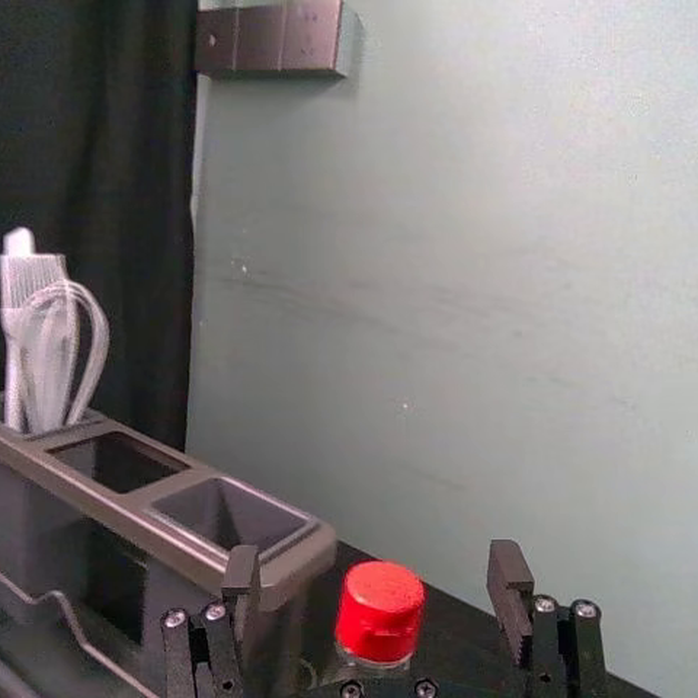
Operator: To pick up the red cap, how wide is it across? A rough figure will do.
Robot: I'd estimate 0.03 meters.
